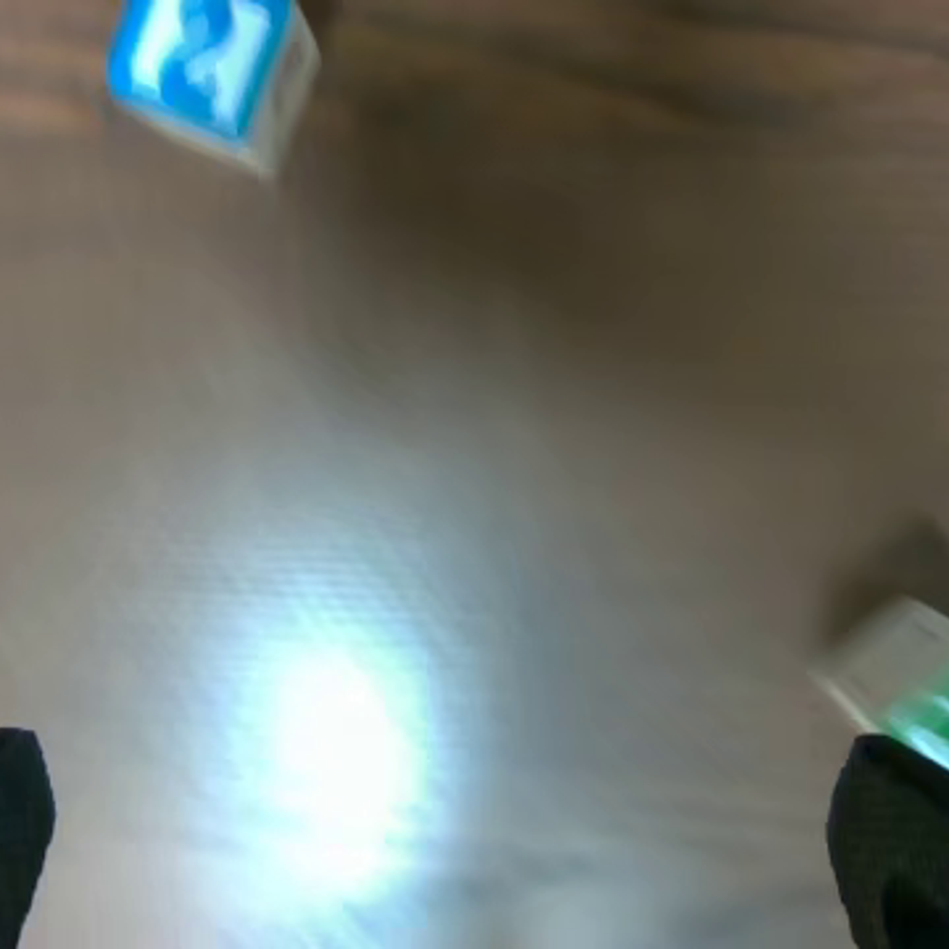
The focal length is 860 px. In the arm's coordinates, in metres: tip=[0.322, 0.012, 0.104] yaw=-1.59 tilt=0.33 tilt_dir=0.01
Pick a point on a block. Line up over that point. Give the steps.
Block: pixel (212, 56)
Going straight down, the gripper lands at: (434, 556)
Gap right in the image ≈ -0.043 m
Gap up in the image ≈ 0.104 m
Image right, in the arm's axes = (cos(yaw), sin(yaw)) = (cos(-1.59), sin(-1.59)) = (-0.019, -1.000)
Image up, in the arm's axes = (-sin(yaw), cos(yaw)) = (1.000, -0.019)
Move = gap right × image right + gap up × image up = -0.043 × (-0.019, -1.000) + 0.104 × (1.000, -0.019) = (0.105, 0.041) m
New position = tip + move = (0.322, 0.012) + (0.105, 0.041) = (0.427, 0.053) m
Length of the move = √(0.105² + 0.041²) = 0.113 m
Already lined up (within 0.02 m)? 0.113 ≥ 0.02, so no
